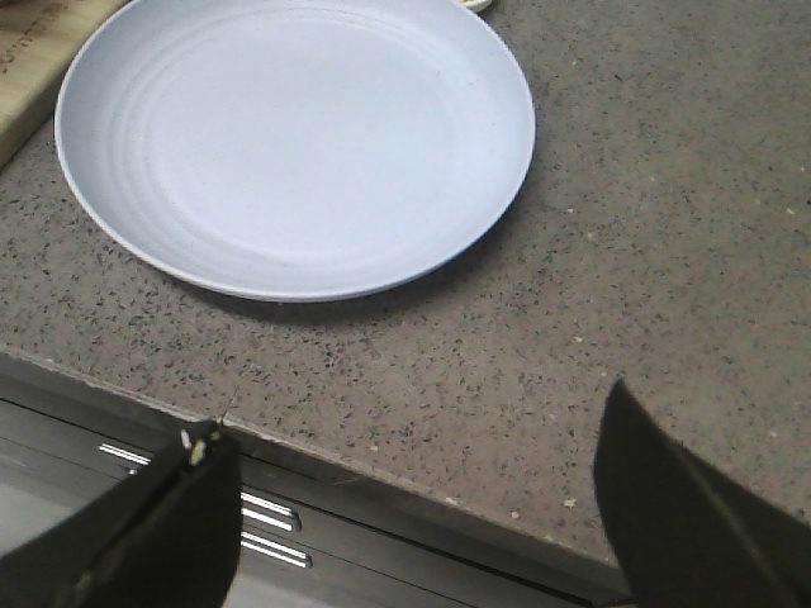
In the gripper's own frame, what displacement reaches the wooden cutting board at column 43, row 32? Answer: Left by 19.6 cm, up by 8.2 cm and forward by 26.2 cm.
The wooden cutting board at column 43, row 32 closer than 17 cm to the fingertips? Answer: No.
